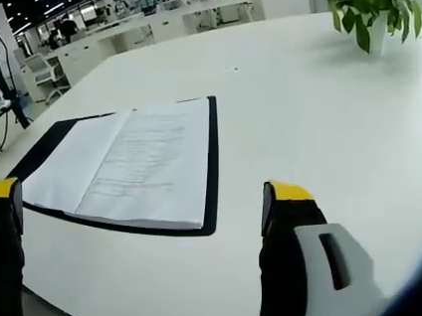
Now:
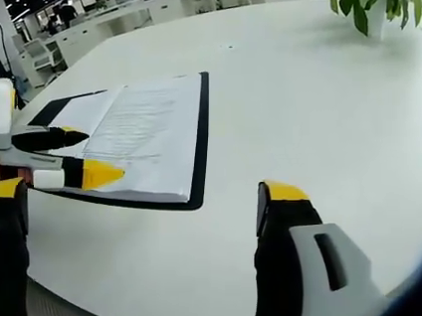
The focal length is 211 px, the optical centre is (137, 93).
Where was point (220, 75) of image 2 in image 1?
[227, 97]
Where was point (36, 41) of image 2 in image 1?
[37, 56]
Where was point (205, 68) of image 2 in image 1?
[212, 91]
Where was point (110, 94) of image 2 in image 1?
[119, 118]
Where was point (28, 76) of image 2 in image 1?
[29, 90]
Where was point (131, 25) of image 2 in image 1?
[133, 40]
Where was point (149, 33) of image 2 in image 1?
[153, 52]
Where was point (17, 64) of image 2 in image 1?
[18, 78]
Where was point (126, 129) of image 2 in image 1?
[137, 156]
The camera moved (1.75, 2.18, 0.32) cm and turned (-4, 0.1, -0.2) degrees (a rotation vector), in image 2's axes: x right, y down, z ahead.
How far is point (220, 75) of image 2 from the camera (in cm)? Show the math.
Match in image 1: (227, 97)
Lens distortion: too large to triangulate
Depth by eye ≈ 42.4 cm
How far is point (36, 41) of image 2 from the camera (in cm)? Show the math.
Match in image 1: (37, 56)
Lens distortion: too large to triangulate
Depth by eye ≈ 301.9 cm
